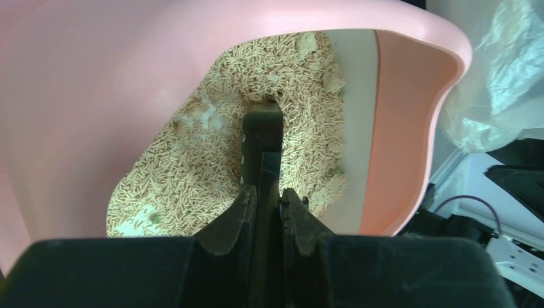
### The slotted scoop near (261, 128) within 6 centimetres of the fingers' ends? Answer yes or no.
Yes.

